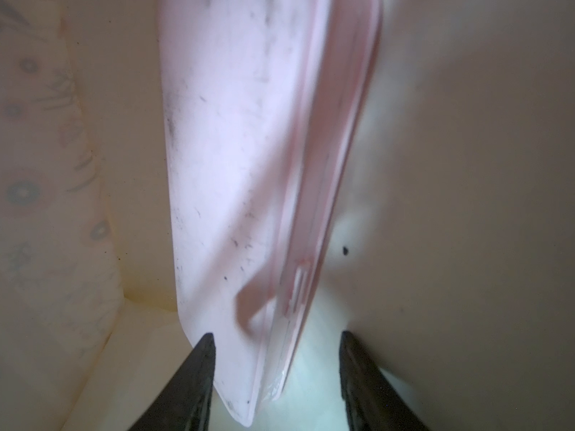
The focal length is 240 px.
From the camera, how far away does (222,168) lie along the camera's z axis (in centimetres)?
8.6

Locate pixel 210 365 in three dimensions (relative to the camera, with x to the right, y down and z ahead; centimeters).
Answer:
(-2.9, 5.1, 8.8)

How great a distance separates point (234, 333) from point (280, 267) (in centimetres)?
5.3

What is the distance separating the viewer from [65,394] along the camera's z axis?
17.4 cm

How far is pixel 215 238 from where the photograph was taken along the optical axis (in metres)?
0.10

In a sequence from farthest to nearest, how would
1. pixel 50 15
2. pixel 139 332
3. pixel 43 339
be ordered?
pixel 139 332
pixel 43 339
pixel 50 15

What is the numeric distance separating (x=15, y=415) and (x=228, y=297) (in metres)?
0.16

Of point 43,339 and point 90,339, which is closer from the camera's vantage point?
point 43,339

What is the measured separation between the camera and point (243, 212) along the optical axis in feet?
0.28

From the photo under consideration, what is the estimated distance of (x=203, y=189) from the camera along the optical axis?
101 mm

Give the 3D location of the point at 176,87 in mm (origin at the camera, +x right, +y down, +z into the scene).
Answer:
(-44, -48, 94)

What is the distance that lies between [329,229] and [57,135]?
0.611 feet

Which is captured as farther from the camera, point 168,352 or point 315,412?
point 168,352

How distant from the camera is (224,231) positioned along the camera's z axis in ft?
0.32

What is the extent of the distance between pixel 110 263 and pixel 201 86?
0.20m

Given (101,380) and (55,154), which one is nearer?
(55,154)

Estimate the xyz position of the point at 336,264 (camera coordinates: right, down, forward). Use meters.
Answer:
(0.019, 0.017, 0.094)

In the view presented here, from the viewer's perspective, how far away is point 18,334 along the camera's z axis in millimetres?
143

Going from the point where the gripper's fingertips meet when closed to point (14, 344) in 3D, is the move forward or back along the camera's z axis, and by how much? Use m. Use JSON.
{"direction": "forward", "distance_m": 0.045}

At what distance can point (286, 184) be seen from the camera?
0.07m

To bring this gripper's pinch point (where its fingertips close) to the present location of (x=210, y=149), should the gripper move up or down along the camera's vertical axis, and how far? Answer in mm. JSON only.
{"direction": "up", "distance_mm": 72}

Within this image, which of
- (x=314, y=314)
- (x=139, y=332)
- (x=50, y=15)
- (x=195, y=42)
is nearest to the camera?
(x=195, y=42)

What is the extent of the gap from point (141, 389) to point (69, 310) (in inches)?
3.21

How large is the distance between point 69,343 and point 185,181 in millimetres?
173

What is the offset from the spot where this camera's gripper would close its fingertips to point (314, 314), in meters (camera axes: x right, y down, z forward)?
(0.017, -0.007, 0.015)

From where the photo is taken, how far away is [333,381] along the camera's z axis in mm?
105

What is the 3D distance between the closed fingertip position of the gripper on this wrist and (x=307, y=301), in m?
0.02
